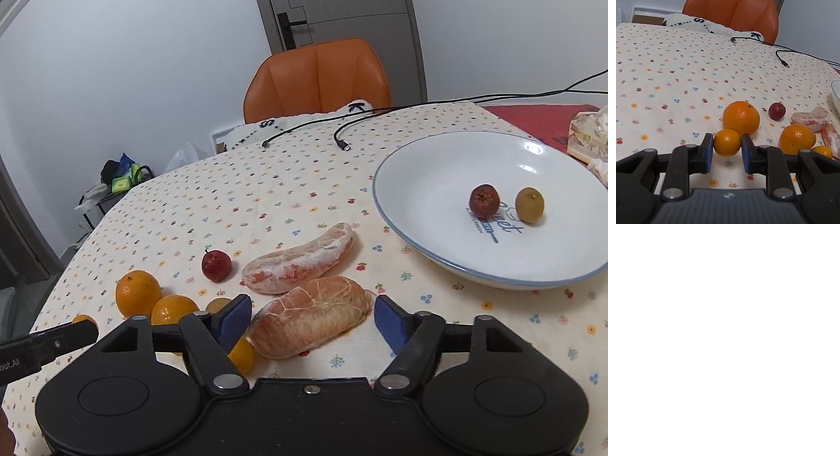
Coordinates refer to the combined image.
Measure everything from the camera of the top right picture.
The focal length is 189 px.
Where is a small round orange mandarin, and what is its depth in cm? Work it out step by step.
Location: (727, 146)
Edges: (727, 128), (727, 156)
Span in the image = 156 - 128 = 28 px
Real span: about 2.3 cm
Distance = focal length * real span / span in the image = 189 * 2.3 / 28 = 15.5 cm
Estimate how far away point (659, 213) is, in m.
0.05
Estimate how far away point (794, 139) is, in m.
0.19
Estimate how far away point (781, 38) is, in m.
1.72
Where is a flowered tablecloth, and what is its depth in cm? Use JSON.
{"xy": [641, 81], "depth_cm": 24.3}
